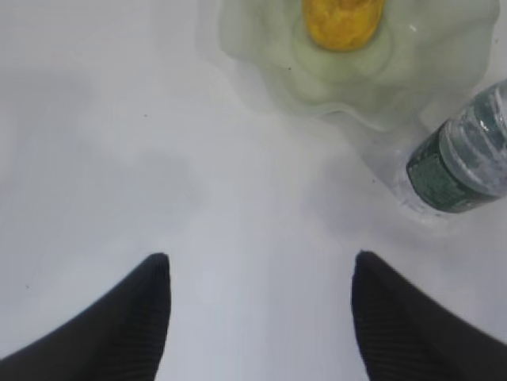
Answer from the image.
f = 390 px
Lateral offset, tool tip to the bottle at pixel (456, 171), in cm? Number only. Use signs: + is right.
11.7
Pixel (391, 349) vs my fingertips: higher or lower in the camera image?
lower
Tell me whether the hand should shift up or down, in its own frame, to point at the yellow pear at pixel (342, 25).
up
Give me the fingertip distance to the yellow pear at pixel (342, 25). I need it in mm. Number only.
249
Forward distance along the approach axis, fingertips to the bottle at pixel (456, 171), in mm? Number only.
118
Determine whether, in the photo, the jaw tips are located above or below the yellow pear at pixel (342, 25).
below
